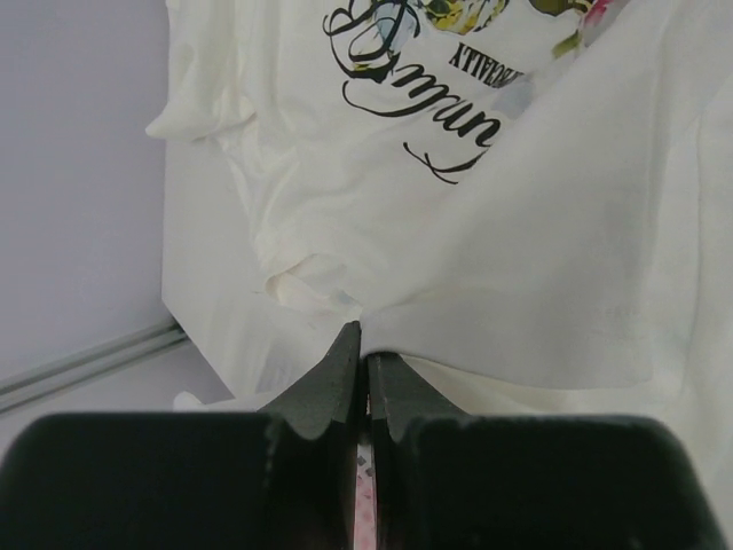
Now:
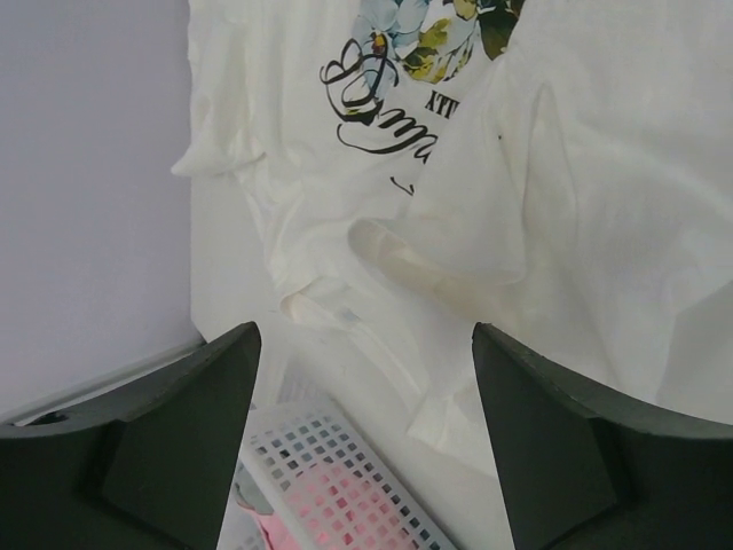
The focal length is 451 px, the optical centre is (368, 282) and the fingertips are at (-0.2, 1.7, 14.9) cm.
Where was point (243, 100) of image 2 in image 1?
[231, 52]
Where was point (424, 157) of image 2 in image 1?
[444, 121]
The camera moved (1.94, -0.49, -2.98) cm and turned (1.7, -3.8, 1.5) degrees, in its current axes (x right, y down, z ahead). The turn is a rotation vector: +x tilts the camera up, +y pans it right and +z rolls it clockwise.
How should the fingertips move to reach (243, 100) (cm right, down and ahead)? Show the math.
Same point in image 1: (231, 52)
Lens distortion: small
With the camera's turn undone = (231, 52) rotated by (-1.7, 3.8, -1.5) degrees = (259, 76)
Disparity in y = 76 - 100 = -24 px
Pixels from centre = 76 - 282 = -206 px
Depth = (focal length * move down - pixels from centre * move ahead) / disparity = (451 * (-0.49) - (-206) * (-2.98)) / (-24) = (-220.99 - 613.88) / (-24) = -834.87 / (-24) = 34.8 cm
Right of the camera ~ -9.7 cm
Down from the camera ~ -14.2 cm
From the fingertips = (right, down, depth) - fingertips = (-9.7, -14.2, 34.8) - (-0.2, 1.7, 14.9) = (-9.5, -15.9, 19.9) cm
If I closed now, would that point be between the fingertips? no
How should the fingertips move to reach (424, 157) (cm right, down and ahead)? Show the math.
Same point in image 1: (444, 121)
Lens distortion: small
With the camera's turn undone = (444, 121) rotated by (-1.7, 3.8, -1.5) degrees = (470, 132)
Disparity in x = 470 - 424 = 46 px
Pixels from centre = 470 - 368 = 102 px
Depth = (focal length * move right - pixels from centre * move ahead) / disparity = (451 * 1.94 - 102 * (-2.98)) / 46 = (874.94 - (-303.96)) / 46 = 1178.9 / 46 = 25.6 cm
Right of the camera = (x - centre x) * depth / focal length = (424 - 368) * 25.6 / 451 = 3.2 cm
Down from the camera = (y - centre y) * depth / focal length = (157 - 282) * 25.6 / 451 = -7.1 cm
From the fingertips = (right, down, depth) - fingertips = (3.2, -7.1, 25.6) - (-0.2, 1.7, 14.9) = (3.4, -8.8, 10.7) cm
If I closed now, would that point be between the fingertips? no
